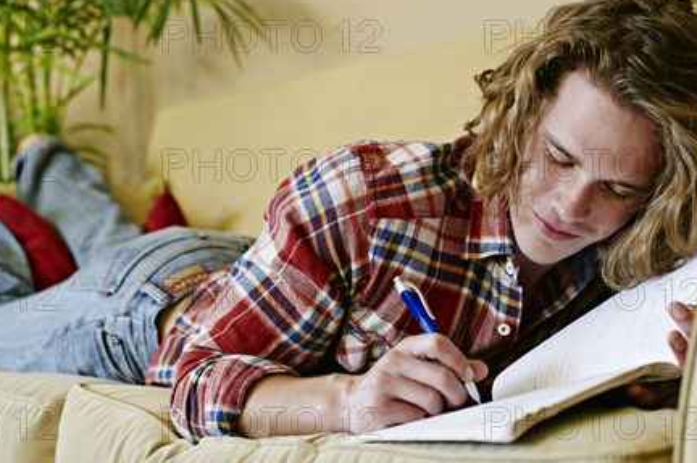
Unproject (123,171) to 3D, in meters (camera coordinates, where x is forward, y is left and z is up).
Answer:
(2.90, 0.59, 0.16)

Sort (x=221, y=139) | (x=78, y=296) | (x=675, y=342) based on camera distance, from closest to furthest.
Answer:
(x=675, y=342)
(x=78, y=296)
(x=221, y=139)

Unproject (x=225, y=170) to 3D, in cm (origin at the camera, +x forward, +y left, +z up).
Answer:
(203, 23, 11)

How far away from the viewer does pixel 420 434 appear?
2.97 feet

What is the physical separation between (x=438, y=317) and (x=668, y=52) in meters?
0.35

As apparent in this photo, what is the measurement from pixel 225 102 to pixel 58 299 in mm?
642

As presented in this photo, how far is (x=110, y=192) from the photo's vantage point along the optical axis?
201 cm

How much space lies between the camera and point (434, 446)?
2.93 ft

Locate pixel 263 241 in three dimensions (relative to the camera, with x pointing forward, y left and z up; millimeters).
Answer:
(1196, 91, -10)

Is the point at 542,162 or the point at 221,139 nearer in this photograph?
the point at 542,162

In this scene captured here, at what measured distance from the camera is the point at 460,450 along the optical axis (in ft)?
2.85

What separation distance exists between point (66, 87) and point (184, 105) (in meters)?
0.89

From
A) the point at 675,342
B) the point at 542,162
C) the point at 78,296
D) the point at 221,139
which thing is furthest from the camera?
the point at 221,139

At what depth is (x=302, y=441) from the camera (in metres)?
0.99

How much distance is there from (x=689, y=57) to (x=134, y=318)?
0.80 metres

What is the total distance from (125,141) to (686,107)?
2.03 m

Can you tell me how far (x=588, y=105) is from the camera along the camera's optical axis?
3.47ft

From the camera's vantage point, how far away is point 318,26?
2.29 meters

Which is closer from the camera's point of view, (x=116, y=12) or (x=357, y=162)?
(x=357, y=162)

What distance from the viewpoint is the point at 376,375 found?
3.33 feet

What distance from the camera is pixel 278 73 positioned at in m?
2.38

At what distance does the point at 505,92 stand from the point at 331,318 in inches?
11.7

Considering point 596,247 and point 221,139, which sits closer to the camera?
point 596,247
